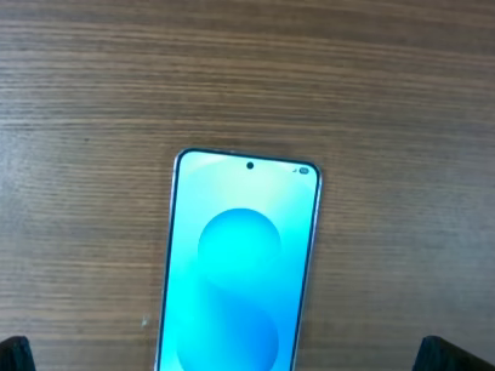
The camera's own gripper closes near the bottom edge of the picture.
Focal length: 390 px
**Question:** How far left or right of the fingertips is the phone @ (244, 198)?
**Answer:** 0.009 m to the right.

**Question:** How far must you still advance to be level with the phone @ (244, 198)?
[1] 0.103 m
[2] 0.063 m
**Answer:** 1

